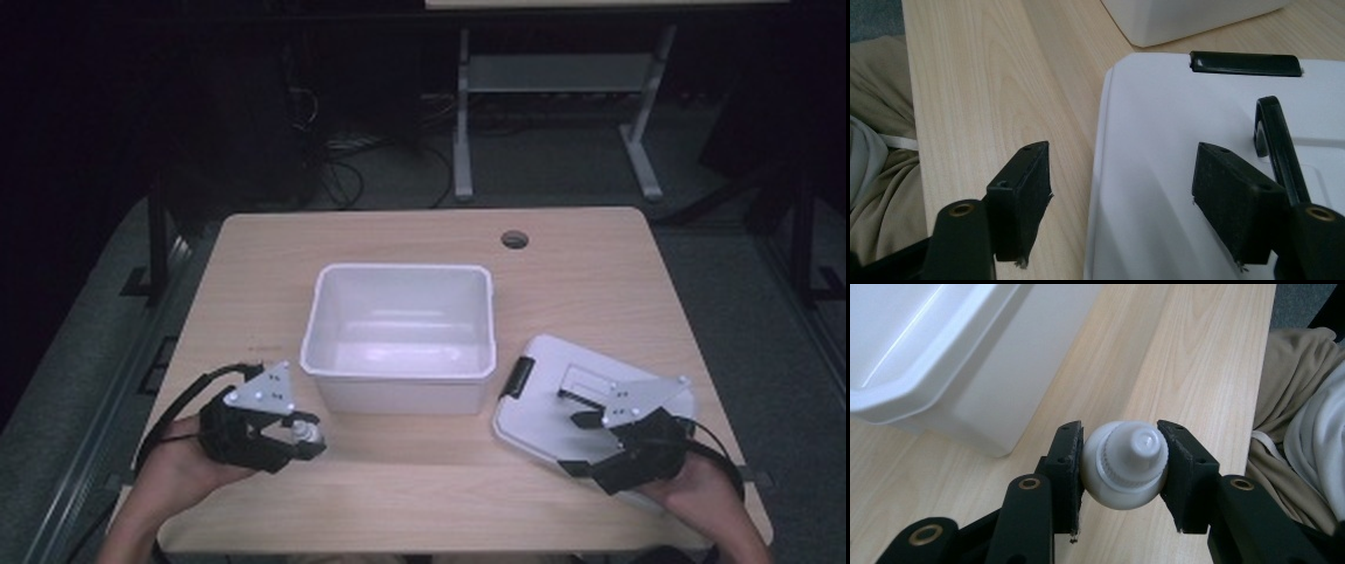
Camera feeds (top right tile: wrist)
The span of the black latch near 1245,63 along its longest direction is 6.8 centimeters.
